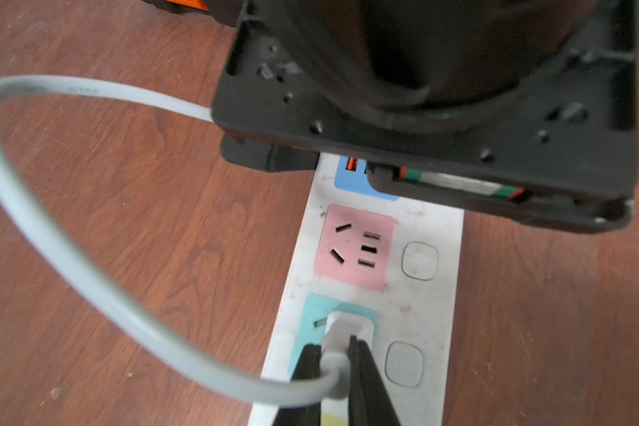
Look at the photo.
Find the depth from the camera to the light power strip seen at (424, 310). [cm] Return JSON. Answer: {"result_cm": 12.6}
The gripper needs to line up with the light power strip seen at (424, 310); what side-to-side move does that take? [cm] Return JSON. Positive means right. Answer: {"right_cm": 3.7}
